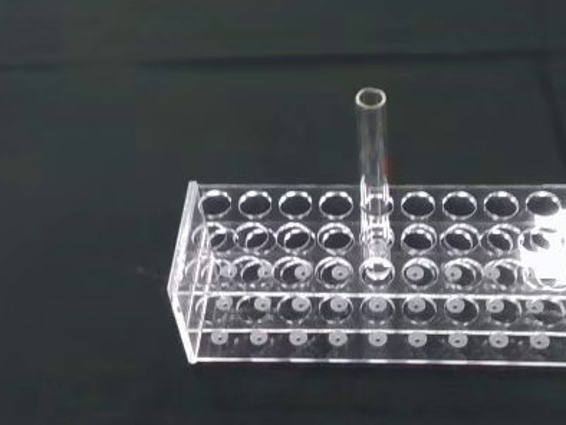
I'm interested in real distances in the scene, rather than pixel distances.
Next, the distance between the point at column 147, row 249 and the point at column 392, row 81.
Answer: About 0.237 meters.
Which would the camera see as farther away: the point at column 32, row 66 or the point at column 147, row 249?
Answer: The point at column 32, row 66.
Between the point at column 352, row 402 and the point at column 263, row 157, which is at greater depth?
Answer: The point at column 263, row 157.
What's the camera's distance to the point at column 236, row 351?
Answer: About 0.522 meters.
Estimate, in the real 3D scene, the distance from the point at column 263, row 157 to the point at column 32, row 66.
Answer: About 0.224 meters.
The point at column 254, row 164 — depth?
Answer: About 0.632 meters.
Give the 3D distance separating the point at column 236, row 351 and the point at column 254, row 164.
Answer: About 0.160 meters.
Along the viewing direction, how far away is the point at column 392, row 81?
Answer: About 0.682 meters.
